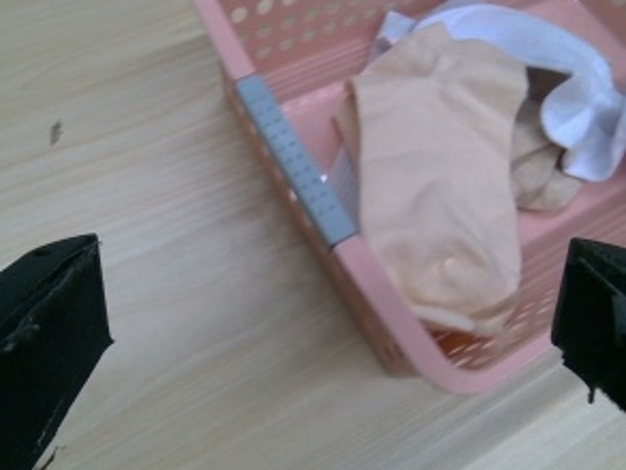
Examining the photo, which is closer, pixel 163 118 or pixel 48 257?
pixel 48 257

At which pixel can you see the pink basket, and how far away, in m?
[387, 310], 0.160 m

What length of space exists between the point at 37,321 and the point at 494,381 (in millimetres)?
141

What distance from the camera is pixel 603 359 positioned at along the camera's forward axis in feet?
0.260

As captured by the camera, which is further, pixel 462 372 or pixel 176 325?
pixel 176 325

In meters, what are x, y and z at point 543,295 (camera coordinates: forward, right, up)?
(0.247, 0.119, -0.032)

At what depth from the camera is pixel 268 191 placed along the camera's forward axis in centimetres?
26.3

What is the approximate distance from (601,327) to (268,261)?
18.4cm

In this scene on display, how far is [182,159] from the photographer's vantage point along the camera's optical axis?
26.3cm

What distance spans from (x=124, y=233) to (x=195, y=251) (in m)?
0.039

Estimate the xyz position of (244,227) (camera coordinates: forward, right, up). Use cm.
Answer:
(25.3, -3.8, 0.4)

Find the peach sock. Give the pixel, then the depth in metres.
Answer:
(436, 174), 0.231 metres

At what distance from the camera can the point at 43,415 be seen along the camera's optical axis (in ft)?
0.223

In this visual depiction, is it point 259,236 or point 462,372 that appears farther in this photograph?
point 259,236

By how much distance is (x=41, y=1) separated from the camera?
29.3 cm

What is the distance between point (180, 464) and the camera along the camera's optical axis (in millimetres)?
209

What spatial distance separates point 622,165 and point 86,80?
33.2 centimetres

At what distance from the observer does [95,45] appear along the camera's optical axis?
285 millimetres

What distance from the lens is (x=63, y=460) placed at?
0.202 m
